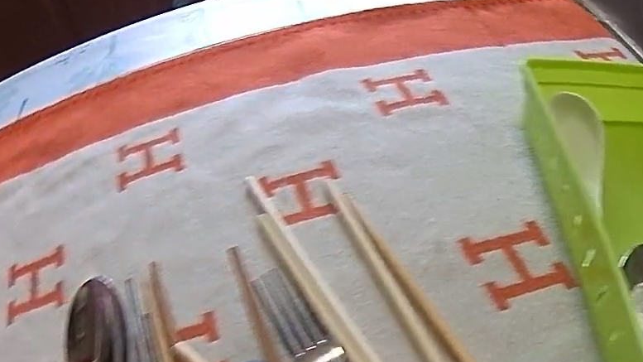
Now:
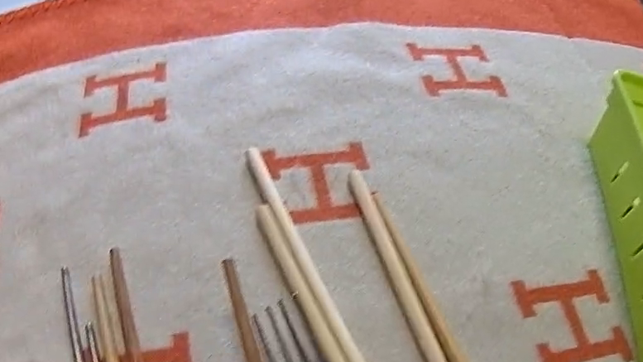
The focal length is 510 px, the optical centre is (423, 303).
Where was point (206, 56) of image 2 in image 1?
[208, 118]
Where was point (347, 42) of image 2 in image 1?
[315, 88]
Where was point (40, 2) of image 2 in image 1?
[69, 96]
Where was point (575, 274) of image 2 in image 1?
[514, 227]
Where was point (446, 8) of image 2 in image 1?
[394, 45]
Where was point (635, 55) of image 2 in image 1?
[562, 46]
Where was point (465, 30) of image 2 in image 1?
[410, 59]
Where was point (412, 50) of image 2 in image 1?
[367, 84]
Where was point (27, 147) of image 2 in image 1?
[79, 205]
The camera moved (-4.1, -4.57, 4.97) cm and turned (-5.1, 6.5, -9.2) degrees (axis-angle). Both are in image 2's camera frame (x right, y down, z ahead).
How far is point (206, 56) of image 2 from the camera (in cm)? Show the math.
In image 1: (208, 118)
Lens distortion: too large to triangulate
Depth by eye ~ 22.2 cm
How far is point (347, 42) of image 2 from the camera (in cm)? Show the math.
In image 1: (315, 88)
Lens distortion: too large to triangulate
Depth by eye ~ 24.5 cm
